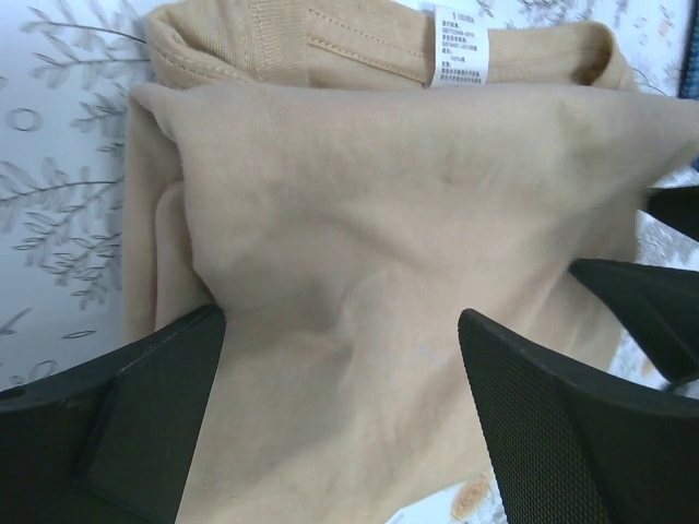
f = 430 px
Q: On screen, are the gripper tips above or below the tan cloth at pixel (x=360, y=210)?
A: Below.
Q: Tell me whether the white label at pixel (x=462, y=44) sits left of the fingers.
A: No.
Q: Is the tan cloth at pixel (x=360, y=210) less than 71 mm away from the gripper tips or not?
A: Yes.
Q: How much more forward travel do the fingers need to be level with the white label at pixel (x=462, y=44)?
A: Roughly 10.2 cm.
